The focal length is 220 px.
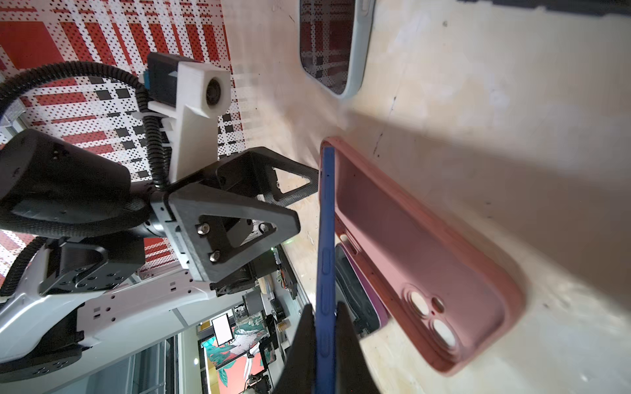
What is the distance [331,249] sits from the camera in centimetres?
9.7

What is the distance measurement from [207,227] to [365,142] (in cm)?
11.9

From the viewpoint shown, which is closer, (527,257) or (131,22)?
(527,257)

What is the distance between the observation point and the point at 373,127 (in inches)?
5.24

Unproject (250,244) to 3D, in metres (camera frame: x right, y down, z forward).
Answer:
(-0.049, 0.034, 0.156)

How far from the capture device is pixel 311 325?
0.255 feet

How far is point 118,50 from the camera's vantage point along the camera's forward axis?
456 mm

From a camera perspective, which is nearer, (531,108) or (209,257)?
(531,108)

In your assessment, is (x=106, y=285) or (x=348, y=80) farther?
(x=106, y=285)

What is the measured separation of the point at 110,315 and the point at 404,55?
51.9cm

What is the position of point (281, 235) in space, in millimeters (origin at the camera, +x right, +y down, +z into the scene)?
(-26, 27, 150)

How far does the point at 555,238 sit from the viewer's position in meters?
0.071

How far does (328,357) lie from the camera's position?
7.1cm

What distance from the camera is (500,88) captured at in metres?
0.073

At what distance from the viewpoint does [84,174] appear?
159 mm

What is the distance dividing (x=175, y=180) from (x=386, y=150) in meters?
0.157

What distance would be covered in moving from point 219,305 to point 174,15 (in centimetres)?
103.2
